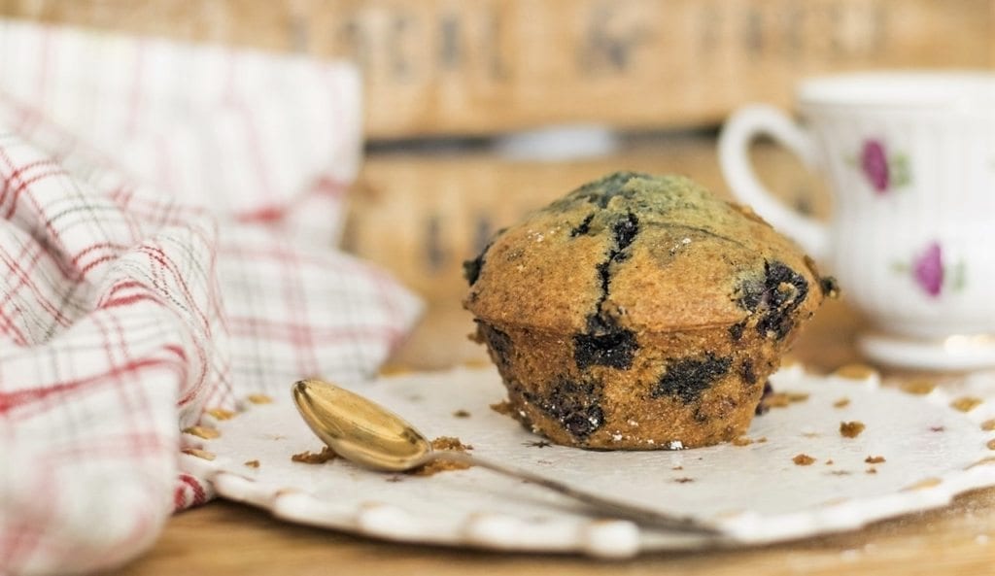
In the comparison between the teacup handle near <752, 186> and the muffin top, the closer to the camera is the muffin top.
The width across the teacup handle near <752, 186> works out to 2.7 centimetres.
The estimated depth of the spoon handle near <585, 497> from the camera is 34.2 centimetres.
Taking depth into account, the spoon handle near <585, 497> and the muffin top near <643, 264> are 6.0 centimetres apart.
